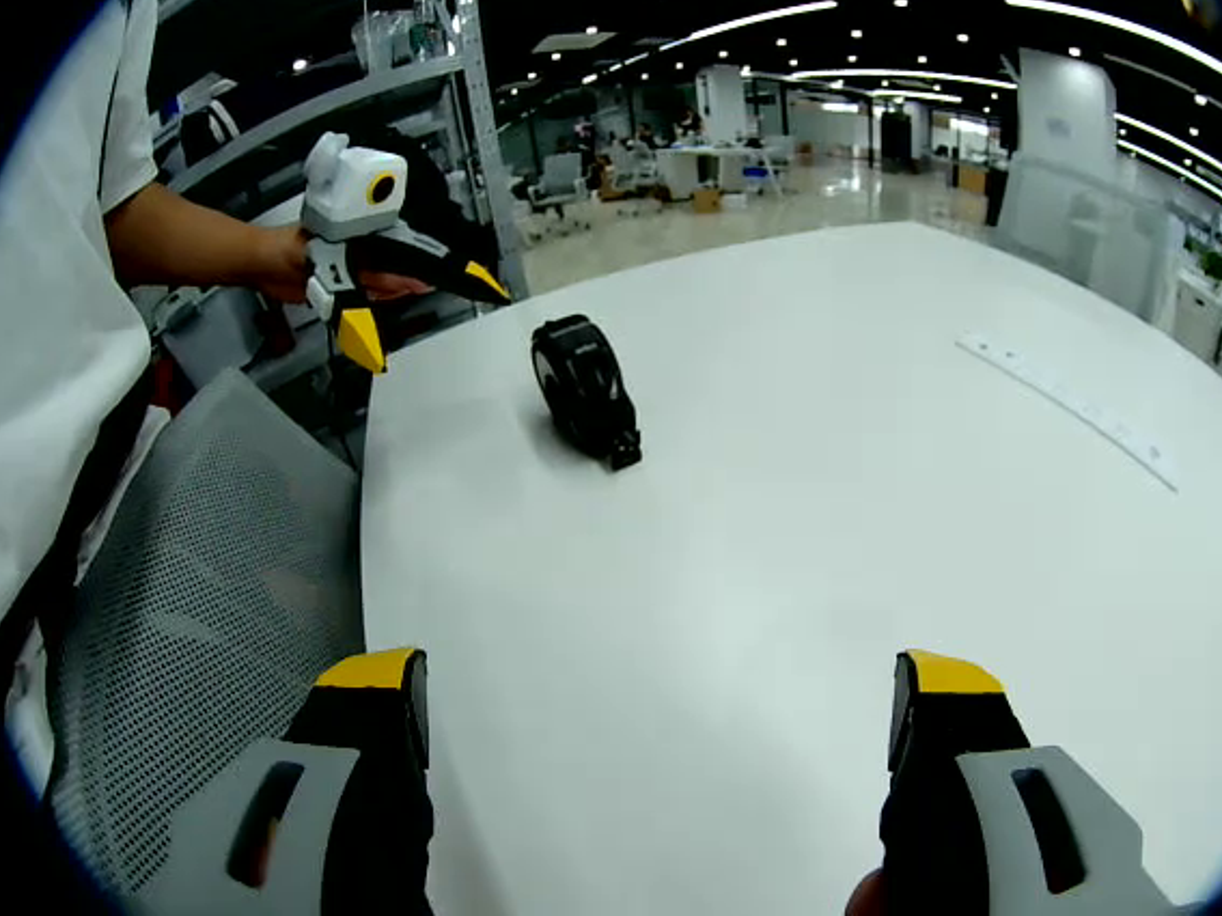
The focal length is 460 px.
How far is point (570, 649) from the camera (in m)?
0.202
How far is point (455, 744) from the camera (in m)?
0.159
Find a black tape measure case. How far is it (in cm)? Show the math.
Pixel: (572, 354)
Endpoints: (557, 323), (616, 469)
Size in pixels = √((616 − 557)² + (469 − 323)²) = 157 px
Real size ≈ 10.9 cm
Distance from the camera = focal length × real size ÷ size in pixels = 460 × 10.9 ÷ 157 = 31.9 cm
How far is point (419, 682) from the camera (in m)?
0.093
